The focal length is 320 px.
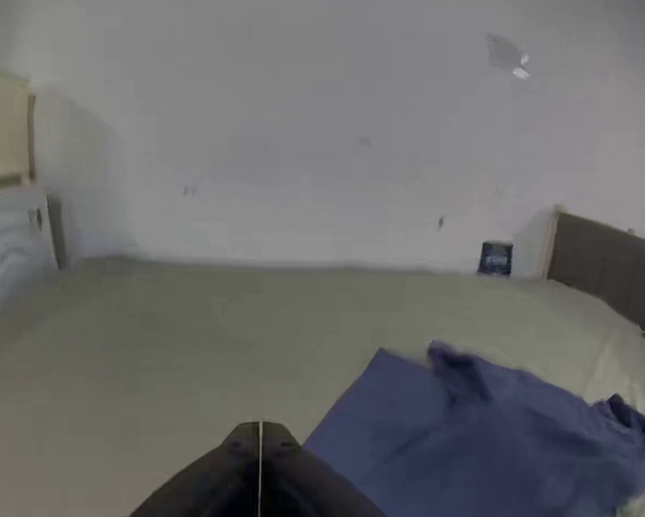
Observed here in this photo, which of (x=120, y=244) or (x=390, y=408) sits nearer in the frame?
(x=390, y=408)

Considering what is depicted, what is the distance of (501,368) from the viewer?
0.528 m

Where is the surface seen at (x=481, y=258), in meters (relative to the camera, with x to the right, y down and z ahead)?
(0.703, -0.015, 1.294)

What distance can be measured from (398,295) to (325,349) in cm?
40.7

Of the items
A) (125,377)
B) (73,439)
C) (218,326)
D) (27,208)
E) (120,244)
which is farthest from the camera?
(120,244)

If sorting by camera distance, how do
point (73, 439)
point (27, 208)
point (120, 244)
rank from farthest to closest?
1. point (120, 244)
2. point (27, 208)
3. point (73, 439)

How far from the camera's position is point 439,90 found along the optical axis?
43.47 inches

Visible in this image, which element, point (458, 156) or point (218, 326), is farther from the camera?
point (458, 156)

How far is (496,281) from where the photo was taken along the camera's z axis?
117.5cm

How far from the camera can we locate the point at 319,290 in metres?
0.897

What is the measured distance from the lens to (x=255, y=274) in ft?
3.283

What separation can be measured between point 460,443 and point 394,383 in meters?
0.153

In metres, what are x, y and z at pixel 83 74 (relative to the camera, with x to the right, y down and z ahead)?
(-0.936, -0.819, 0.913)

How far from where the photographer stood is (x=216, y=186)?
1.114m

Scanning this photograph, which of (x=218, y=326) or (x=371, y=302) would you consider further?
(x=371, y=302)

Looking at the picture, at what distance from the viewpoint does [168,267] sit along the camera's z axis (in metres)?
1.003

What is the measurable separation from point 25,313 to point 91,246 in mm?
638

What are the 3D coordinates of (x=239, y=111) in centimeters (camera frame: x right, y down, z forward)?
(-28.3, -54.7, 105.6)

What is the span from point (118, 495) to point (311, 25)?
4.562 ft

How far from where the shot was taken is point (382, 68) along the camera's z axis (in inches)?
41.91

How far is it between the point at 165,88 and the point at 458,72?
114.0 cm

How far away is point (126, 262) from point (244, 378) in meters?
0.864

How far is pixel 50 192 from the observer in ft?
3.329
